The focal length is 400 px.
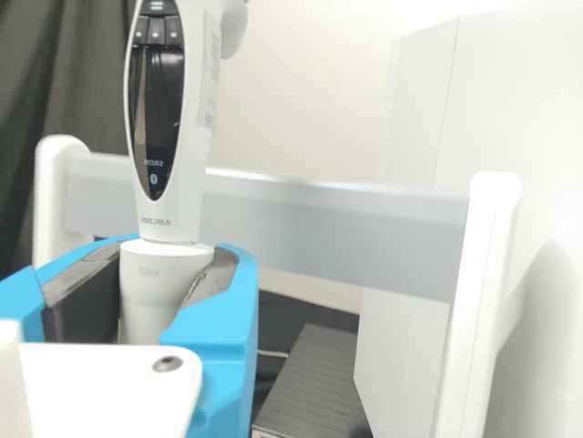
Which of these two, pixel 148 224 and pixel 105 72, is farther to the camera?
pixel 105 72

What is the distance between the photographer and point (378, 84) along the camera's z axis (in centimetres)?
89.5

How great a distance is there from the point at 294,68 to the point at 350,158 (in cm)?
25.1

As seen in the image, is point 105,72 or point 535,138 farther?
point 105,72

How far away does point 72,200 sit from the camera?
0.892 feet

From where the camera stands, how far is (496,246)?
7.00 inches

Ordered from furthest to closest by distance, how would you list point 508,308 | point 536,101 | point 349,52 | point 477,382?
point 349,52, point 508,308, point 536,101, point 477,382

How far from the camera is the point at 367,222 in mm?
202

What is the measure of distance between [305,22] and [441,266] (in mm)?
866

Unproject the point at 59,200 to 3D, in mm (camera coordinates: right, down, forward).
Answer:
(-160, -13, 273)

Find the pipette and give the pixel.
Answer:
(197, 128)

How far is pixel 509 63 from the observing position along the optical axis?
0.23m

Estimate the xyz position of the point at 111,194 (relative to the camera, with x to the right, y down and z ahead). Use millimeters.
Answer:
(-119, -16, 259)

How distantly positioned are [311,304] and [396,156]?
76.7 centimetres

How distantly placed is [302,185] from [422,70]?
20.7 centimetres

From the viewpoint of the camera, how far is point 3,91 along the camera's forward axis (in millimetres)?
819

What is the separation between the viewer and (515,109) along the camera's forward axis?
0.750 ft

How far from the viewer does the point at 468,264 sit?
18.3 cm
